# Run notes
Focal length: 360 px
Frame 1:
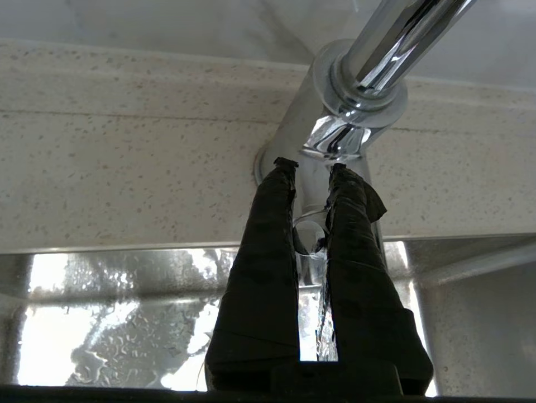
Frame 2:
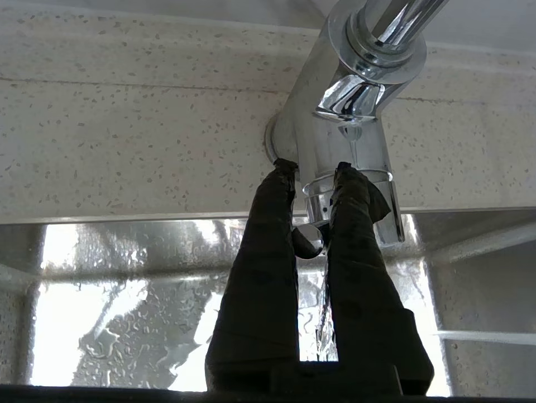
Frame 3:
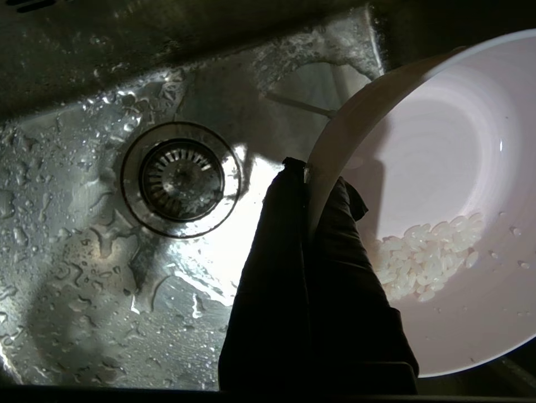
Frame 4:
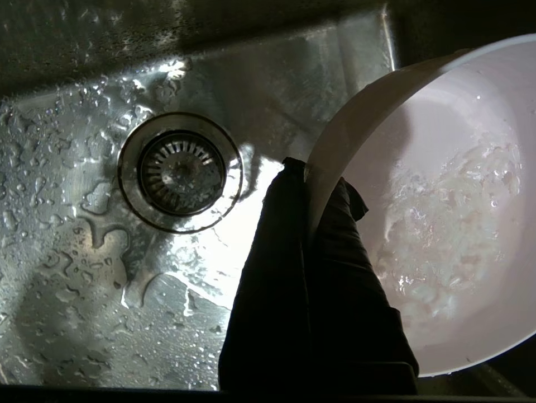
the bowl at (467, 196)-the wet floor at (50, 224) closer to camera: The bowl
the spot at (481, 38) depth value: 0.260m
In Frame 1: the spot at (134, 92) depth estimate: 0.237m
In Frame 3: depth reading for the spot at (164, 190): 0.370m
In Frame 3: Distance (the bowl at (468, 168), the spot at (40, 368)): 0.445m
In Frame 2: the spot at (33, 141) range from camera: 0.217m
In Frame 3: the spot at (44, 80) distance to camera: 0.304m
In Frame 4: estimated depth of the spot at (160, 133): 0.347m
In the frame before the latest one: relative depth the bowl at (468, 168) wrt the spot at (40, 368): -0.218m
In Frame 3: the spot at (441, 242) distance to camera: 0.172m
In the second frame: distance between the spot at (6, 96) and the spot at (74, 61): 0.045m
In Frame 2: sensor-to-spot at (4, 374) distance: 0.297m
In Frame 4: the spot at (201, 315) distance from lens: 0.389m
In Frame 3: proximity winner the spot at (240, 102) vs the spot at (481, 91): The spot at (481, 91)
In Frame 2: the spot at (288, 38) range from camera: 0.243m
